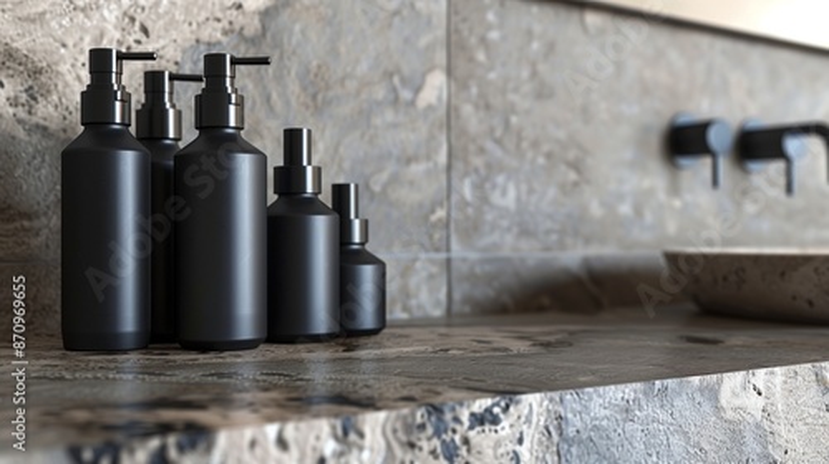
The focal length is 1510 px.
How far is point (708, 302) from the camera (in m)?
1.368
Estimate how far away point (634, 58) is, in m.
1.505
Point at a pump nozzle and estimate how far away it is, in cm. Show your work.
Location: (108, 87)
Edge pixels: (98, 123), (118, 50)
Size in pixels = √((118 - 98)² + (123 - 50)²) = 76 px
True size ≈ 5.1 cm
Distance from the camera = focal length · true size / size in pixels = 1510 · 5.1 / 76 = 101.3 cm
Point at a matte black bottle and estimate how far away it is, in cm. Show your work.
Location: (105, 217)
Edge pixels: (105, 347), (108, 48)
Size in pixels = √((108 - 105)² + (347 - 48)²) = 299 px
True size ≈ 19.8 cm
Distance from the camera = focal length · true size / size in pixels = 1510 · 19.8 / 299 = 100.0 cm
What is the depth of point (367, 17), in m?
1.285
